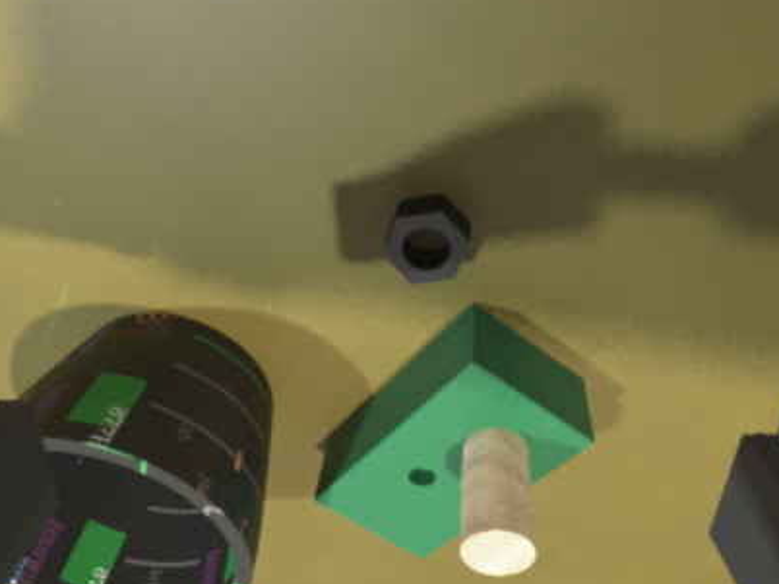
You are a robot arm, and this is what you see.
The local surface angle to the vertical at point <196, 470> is 5 deg.
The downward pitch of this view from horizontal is 55 deg.
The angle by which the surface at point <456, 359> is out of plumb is 0 deg.
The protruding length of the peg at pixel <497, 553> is 3cm.
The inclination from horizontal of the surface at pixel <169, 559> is 82 deg.
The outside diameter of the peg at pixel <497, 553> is 2cm.
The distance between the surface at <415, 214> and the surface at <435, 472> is 8cm.
